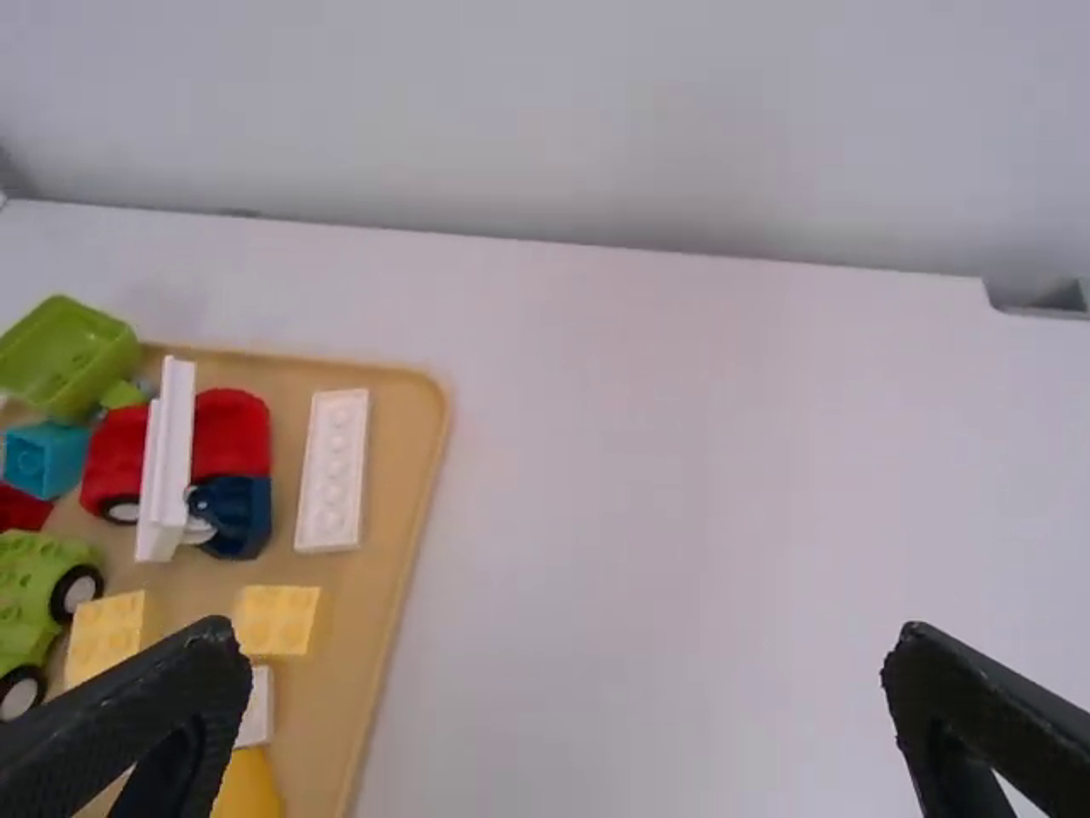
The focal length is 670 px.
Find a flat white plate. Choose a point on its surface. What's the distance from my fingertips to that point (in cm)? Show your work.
Where the fingertips would meet: at (563, 657), depth ≈ 9.5 cm
Flat white plate: at (332, 472), depth ≈ 36.0 cm
Forward = object depth - fingertip depth = 36.0 - 9.5 = 26.5 cm
Right of the fingertips ≈ -12.3 cm
Down from the fingertips ≈ -0.3 cm
Straight-line distance = √(forward² + right² + down²) = √(26.5² + (-12.3)² + (-0.3)²) = 29.2 cm
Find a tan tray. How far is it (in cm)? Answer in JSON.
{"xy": [389, 530], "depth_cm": 35.0}
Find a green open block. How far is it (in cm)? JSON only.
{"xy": [67, 357], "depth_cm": 38.5}
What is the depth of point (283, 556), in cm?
34.5
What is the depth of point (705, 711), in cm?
30.1
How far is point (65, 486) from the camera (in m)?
0.36
